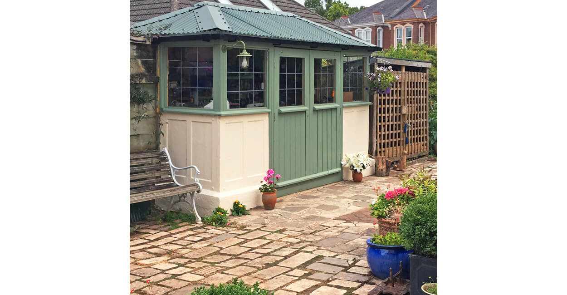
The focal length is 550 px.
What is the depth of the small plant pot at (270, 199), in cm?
811.7
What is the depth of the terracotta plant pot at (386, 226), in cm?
548.0
